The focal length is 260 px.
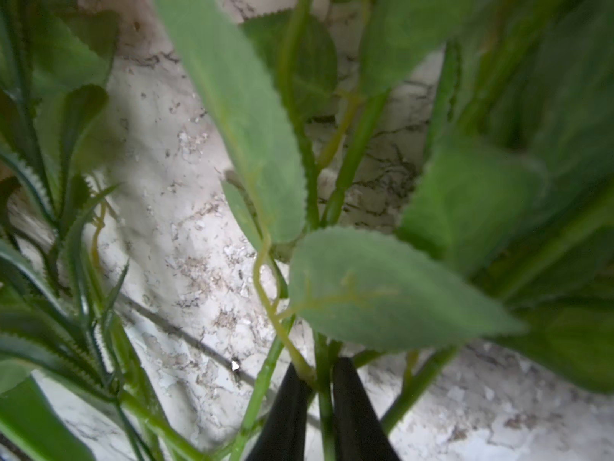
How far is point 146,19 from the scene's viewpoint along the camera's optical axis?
10.7 cm

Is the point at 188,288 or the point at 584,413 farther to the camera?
the point at 188,288

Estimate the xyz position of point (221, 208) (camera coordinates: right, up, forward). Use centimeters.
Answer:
(-3.7, 0.9, 11.3)

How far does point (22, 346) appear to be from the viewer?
10.6cm

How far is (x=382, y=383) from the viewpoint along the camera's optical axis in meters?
0.106

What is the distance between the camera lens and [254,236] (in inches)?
4.15

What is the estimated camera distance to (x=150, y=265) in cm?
13.3

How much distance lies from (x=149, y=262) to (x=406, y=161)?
12.8 centimetres

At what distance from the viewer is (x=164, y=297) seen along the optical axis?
134 mm

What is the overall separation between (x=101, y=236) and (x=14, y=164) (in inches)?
2.26

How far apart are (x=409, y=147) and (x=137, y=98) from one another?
0.385 feet

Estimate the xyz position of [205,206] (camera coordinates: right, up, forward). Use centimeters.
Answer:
(-4.5, 1.0, 11.6)

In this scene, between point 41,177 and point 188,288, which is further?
point 188,288

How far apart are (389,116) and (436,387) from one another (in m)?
0.096

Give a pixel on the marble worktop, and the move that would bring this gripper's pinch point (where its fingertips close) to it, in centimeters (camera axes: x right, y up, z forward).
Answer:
[182,239], offset (-6.2, 4.6, 2.8)

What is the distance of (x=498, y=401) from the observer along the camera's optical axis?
93 mm

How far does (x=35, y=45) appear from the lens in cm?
8.4

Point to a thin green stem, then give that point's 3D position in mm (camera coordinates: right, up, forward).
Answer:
(325, 402), at (6, -51, 83)
